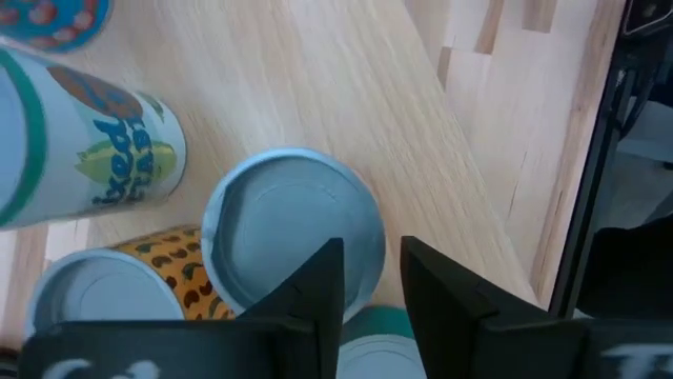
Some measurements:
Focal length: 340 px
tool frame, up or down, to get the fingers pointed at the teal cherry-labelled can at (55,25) Up
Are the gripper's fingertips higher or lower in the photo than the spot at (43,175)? Lower
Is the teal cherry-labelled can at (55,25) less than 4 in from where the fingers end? No
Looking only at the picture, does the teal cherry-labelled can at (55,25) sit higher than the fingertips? Yes
